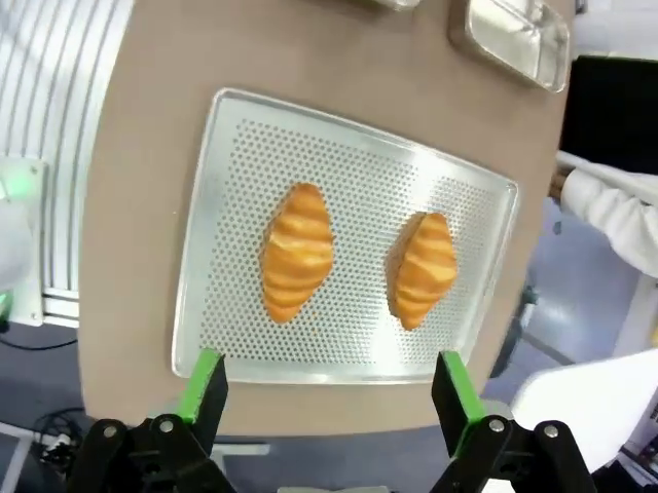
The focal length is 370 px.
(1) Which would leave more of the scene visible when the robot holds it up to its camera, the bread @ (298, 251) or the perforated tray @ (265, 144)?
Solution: the bread
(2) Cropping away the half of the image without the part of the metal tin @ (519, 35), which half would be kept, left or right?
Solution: right
